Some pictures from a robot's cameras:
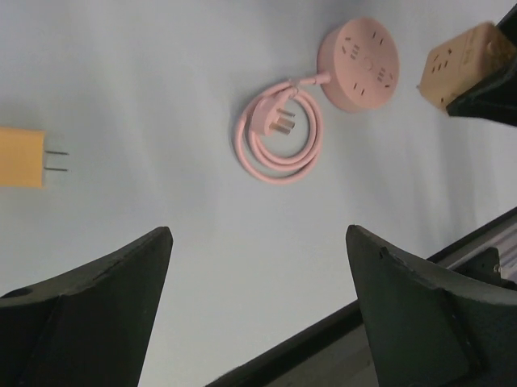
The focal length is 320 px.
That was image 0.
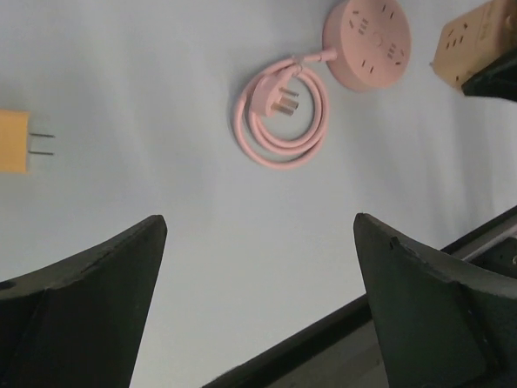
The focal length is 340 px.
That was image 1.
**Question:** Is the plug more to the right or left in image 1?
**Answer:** right

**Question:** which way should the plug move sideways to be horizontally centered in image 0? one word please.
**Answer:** left

